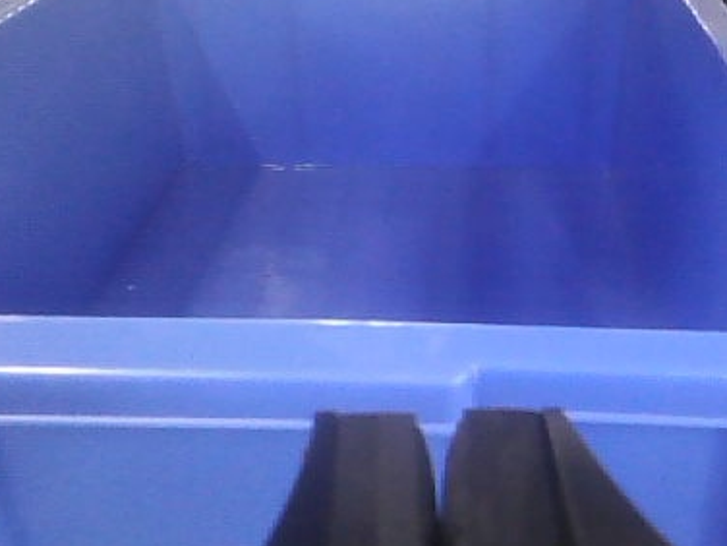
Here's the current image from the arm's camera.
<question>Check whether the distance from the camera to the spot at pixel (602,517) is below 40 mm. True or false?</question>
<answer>False</answer>
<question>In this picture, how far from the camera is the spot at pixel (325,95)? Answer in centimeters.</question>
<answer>67.3 cm</answer>
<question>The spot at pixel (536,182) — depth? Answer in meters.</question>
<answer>0.652 m</answer>
